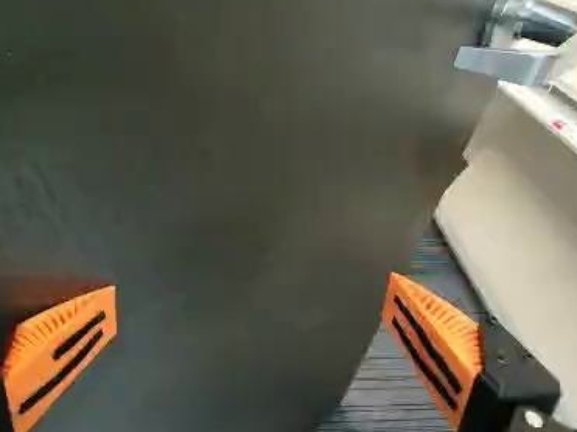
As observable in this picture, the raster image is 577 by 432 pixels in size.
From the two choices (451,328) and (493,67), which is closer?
(451,328)

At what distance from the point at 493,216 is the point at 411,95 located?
1202 mm

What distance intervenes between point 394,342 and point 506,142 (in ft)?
2.454

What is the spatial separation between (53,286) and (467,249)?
4.779ft

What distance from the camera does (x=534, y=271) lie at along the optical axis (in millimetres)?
1164

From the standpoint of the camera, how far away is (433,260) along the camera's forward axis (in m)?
1.431

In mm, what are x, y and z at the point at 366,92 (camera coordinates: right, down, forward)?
(46, -77, 231)

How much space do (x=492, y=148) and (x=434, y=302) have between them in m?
1.389

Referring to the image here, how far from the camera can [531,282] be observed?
1.172 metres

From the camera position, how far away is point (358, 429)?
99.9 cm

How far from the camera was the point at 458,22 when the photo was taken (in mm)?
270

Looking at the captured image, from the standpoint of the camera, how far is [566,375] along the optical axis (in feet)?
3.447

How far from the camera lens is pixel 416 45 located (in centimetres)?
24.4

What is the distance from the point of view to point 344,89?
0.212 m

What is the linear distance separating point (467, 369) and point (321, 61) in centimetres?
14.4

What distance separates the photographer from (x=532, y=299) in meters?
1.165

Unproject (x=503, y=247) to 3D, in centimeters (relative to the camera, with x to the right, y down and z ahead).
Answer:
(67.3, 9.6, 127.9)

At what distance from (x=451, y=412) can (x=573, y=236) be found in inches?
44.68

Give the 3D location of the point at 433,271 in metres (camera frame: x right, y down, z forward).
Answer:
(0.502, 0.190, 1.395)
